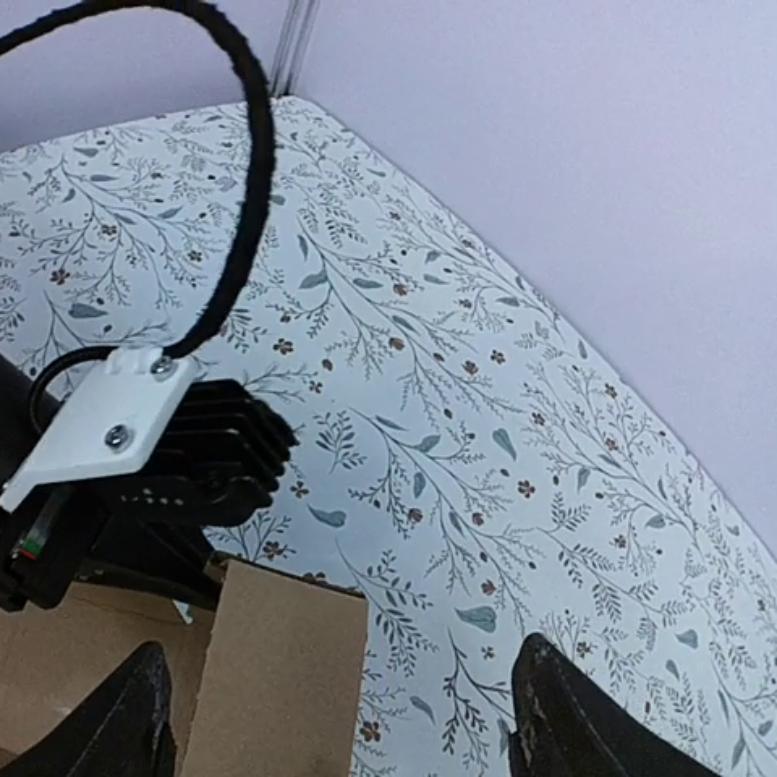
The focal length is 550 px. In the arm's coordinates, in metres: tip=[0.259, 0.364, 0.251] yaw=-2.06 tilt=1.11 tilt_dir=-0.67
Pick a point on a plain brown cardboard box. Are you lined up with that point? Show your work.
Plain brown cardboard box: pixel (264, 670)
Going straight down, the gripper lands at: (250, 700)
Error right in the image: about 0.004 m
Error up in the image: about 0.011 m
Image right, in the arm's axes = (cos(yaw), sin(yaw)) = (cos(-2.06), sin(-2.06)) = (-0.470, -0.883)
Image up, in the arm's axes = (-sin(yaw), cos(yaw)) = (0.883, -0.470)
Move = error right * image right + error up * image up = 0.004 * (-0.470, -0.883) + 0.011 * (0.883, -0.470) = (0.008, -0.009) m
Target = tip + move = (0.259, 0.364) + (0.008, -0.009) = (0.267, 0.355) m
Length of the move = sqrt(0.008^2 + (-0.009)^2) = 0.012 m
Lined up (within 0.02 m)? 0.012 < 0.02, so yes
